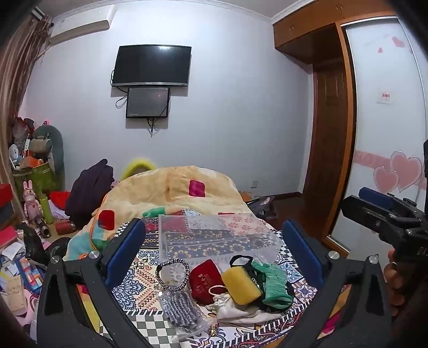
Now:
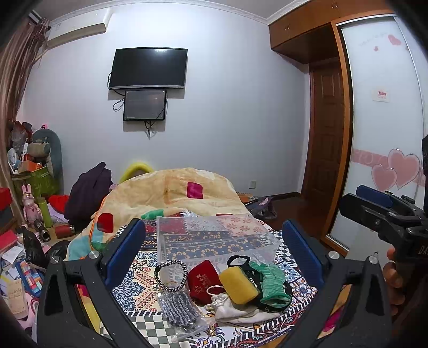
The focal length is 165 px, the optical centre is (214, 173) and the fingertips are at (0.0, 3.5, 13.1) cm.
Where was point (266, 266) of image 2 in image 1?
[269, 266]
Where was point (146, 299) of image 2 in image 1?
[147, 298]
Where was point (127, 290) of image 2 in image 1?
[128, 289]
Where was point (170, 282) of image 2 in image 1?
[171, 281]
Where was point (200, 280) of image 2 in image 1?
[202, 280]
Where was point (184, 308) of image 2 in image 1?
[185, 308]
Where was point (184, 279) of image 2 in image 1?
[186, 278]
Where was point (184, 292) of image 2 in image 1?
[186, 292]
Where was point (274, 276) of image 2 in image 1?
[277, 277]
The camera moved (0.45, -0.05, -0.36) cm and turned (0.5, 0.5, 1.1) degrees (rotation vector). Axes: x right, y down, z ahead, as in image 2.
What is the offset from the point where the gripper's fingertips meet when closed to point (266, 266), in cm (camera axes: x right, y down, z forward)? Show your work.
Same point in image 1: (269, 266)
Lens distortion: too large to triangulate
Depth by eye ~ 25.7 cm
Right of the camera ~ 9.7 cm
Down from the camera ~ 17.1 cm
Offset = (right, down, depth) - fingertips = (9.7, 17.1, 25.7) - (0.0, 3.5, 13.1) = (9.7, 13.6, 12.6) cm
Between the fingers? no
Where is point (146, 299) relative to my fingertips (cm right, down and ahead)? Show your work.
Same point in image 1: (147, 298)
Lens distortion: too large to triangulate
Depth by eye ~ 20.8 cm
Right of the camera ~ -11.9 cm
Down from the camera ~ 22.4 cm
Offset = (right, down, depth) - fingertips = (-11.9, 22.4, 20.8) - (0.0, 3.5, 13.1) = (-11.9, 18.9, 7.7) cm
Between the fingers? no
